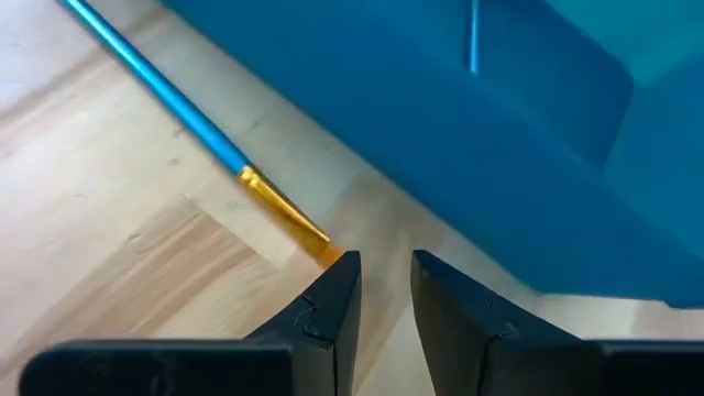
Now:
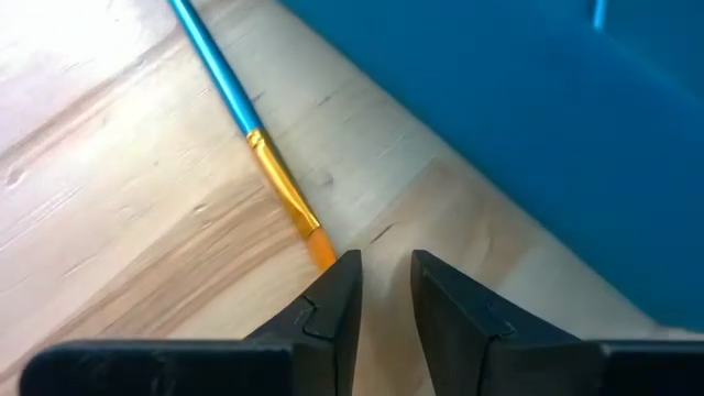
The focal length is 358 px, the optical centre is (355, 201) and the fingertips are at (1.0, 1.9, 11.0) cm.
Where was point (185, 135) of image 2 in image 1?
[111, 166]
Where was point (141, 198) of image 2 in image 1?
[67, 233]
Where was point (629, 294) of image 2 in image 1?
[515, 271]
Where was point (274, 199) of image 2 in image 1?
[214, 222]
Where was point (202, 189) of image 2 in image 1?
[136, 219]
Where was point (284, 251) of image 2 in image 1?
[230, 269]
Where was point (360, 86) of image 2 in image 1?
[285, 112]
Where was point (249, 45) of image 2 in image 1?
[181, 69]
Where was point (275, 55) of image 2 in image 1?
[205, 82]
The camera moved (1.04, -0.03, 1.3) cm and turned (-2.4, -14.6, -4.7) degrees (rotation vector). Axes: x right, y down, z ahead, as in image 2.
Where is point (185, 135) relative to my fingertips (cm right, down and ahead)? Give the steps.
In image 1: (111, 166)
Lens distortion: small
Corrected for the turn = (111, 166) rotated by (2.4, 14.6, 4.7) degrees = (230, 142)
Disparity in x = 230 - 185 = 45 px
Pixels from centre = 230 - 355 = -125 px
Depth = (focal length * move right - pixels from centre * move ahead) / disparity = (358 * 1.04 - (-125) * 1.3) / 45 = (372.32 - (-162.5)) / 45 = 534.82 / 45 = 11.9 cm
Right of the camera = (x - centre x) * depth / focal length = (185 - 355) * 11.9 / 358 = -5.7 cm
Down from the camera = (y - centre y) * depth / focal length = (135 - 201) * 11.9 / 358 = -2.2 cm
Offset = (right, down, depth) - fingertips = (-5.7, -2.2, 11.9) - (1.0, 1.9, 11.0) = (-6.7, -4.1, 0.9) cm
Would closing now pinch that exact spot? no
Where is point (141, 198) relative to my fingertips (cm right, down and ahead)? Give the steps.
In image 1: (67, 233)
Lens distortion: small
Corrected for the turn = (67, 233) rotated by (2.4, 14.6, 4.7) degrees = (193, 198)
Disparity in x = 193 - 141 = 52 px
Pixels from centre = 193 - 355 = -162 px
Depth = (focal length * move right - pixels from centre * move ahead) / disparity = (358 * 1.04 - (-162) * 1.3) / 52 = (372.32 - (-210.6)) / 52 = 582.92 / 52 = 11.2 cm
Right of the camera = (x - centre x) * depth / focal length = (141 - 355) * 11.2 / 358 = -6.7 cm
Down from the camera = (y - centre y) * depth / focal length = (198 - 201) * 11.2 / 358 = -0.1 cm
Offset = (right, down, depth) - fingertips = (-6.7, -0.1, 11.2) - (1.0, 1.9, 11.0) = (-7.7, -2.0, 0.2) cm
Would closing now pinch that exact spot? no
